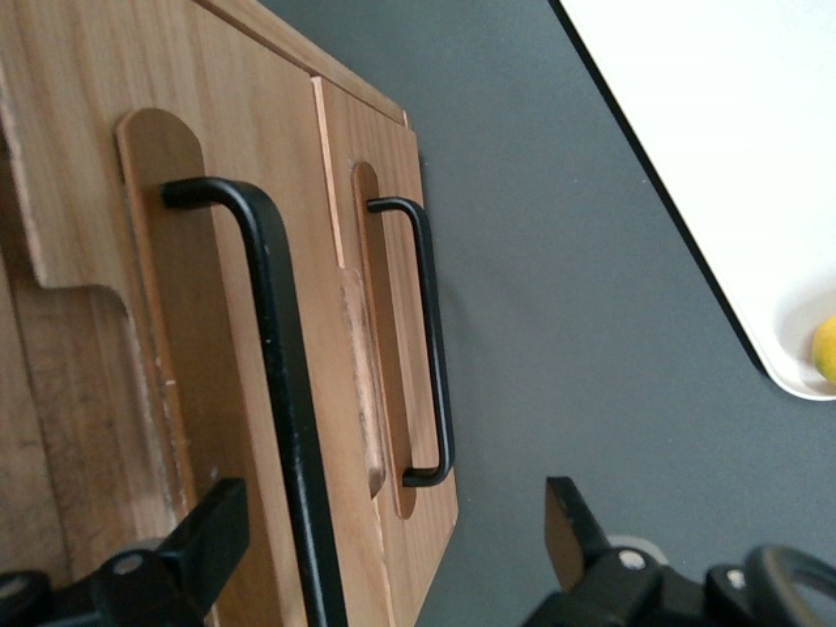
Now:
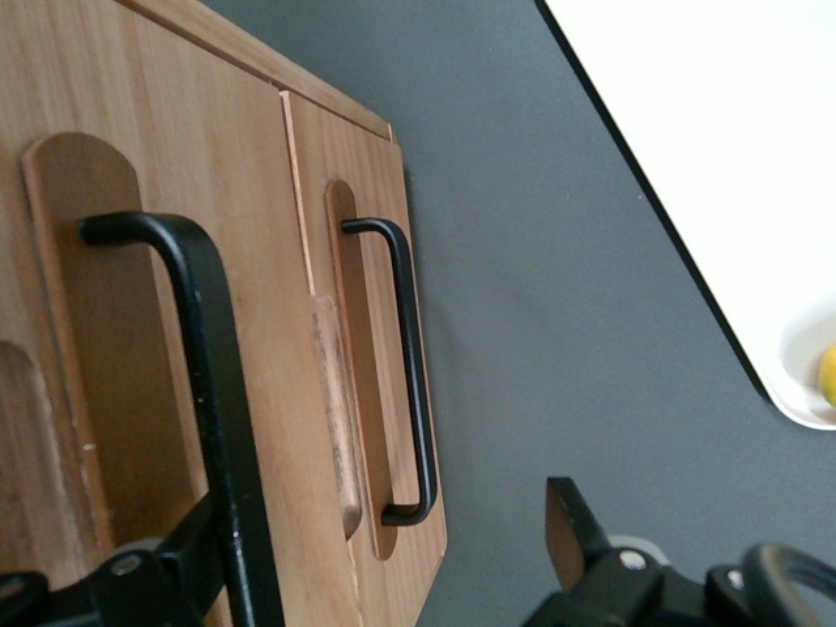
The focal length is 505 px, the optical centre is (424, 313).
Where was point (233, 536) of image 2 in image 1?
[295, 461]
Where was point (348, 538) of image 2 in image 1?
[373, 496]
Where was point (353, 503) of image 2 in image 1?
[376, 465]
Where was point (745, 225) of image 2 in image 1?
[743, 207]
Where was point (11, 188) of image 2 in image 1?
[107, 155]
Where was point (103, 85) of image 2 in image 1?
[173, 67]
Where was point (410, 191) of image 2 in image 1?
[424, 176]
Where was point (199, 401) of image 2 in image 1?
[266, 342]
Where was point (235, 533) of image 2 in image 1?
[297, 459]
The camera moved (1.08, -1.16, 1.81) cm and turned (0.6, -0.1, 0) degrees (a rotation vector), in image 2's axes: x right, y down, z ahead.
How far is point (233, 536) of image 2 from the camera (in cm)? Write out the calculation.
In image 1: (295, 461)
Lens distortion: small
With the camera's turn undone = (295, 461) rotated by (-0.6, 0.1, 0) degrees = (296, 467)
Disparity in y = 467 - 536 = -69 px
Pixels from centre = 467 - 313 = 154 px
Depth = (focal length · move down - pixels from centre · move ahead) / disparity = (505 · (-1.16) - 154 · 1.81) / (-69) = (-585.8 - 278.74) / (-69) = -864.54 / (-69) = 12.5 cm
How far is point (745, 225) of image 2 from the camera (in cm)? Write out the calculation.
In image 1: (743, 207)
Lens distortion: small
With the camera's turn undone = (743, 207) rotated by (-0.6, 0.1, 0) degrees = (744, 212)
Disparity in y = 212 - 225 = -13 px
Pixels from centre = 212 - 313 = -101 px
Depth = (focal length · move down - pixels from centre · move ahead) / disparity = (505 · (-1.16) - (-101) · 1.81) / (-13) = (-585.8 - (-182.81)) / (-13) = -402.99 / (-13) = 31.0 cm
